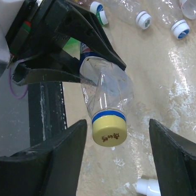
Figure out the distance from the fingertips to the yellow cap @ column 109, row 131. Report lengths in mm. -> 19 millimeters
